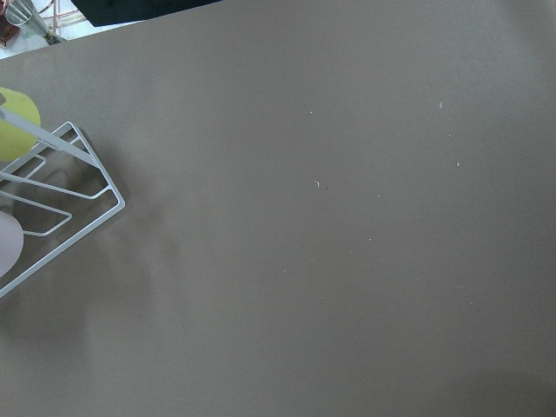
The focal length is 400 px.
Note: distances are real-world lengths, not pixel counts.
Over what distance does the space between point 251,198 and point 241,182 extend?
2.2 cm

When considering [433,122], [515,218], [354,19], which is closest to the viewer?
[515,218]

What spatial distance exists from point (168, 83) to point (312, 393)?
1.298 feet

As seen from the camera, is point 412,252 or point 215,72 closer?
point 412,252

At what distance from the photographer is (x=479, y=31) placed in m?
0.47

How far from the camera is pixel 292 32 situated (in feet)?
1.62

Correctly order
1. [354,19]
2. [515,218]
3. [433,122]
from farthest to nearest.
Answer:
[354,19]
[433,122]
[515,218]

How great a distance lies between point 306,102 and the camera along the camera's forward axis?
0.48 metres

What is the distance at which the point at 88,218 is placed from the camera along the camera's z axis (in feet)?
1.58

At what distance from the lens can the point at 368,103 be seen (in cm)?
46.7

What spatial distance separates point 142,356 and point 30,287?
161mm

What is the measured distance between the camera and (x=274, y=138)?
1.552 ft

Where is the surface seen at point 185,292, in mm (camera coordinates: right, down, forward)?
(-104, 91, 452)

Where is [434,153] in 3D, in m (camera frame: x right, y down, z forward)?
(0.173, -0.064, 0.448)

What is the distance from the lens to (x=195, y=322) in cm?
44.5

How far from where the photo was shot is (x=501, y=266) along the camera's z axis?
1.372 feet

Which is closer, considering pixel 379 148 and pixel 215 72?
pixel 379 148

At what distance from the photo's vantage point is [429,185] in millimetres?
442

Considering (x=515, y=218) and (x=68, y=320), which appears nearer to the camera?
(x=515, y=218)

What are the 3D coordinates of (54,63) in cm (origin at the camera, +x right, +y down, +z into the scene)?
(-29.3, -19.2, 52.6)

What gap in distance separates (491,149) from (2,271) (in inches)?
20.46

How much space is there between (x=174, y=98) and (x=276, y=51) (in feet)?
0.45

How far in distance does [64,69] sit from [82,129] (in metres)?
0.09
